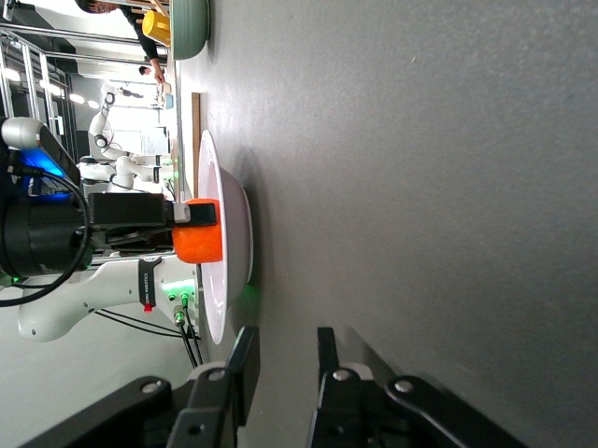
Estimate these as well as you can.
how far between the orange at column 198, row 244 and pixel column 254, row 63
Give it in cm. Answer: 16.9 cm
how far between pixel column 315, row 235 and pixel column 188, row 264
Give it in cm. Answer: 79.8 cm
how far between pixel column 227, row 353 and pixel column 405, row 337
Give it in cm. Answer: 45.5 cm
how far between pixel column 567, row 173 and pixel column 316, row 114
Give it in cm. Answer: 13.4 cm
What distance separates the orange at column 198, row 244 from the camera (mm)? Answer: 339 mm
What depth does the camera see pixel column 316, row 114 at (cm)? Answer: 19.1 cm
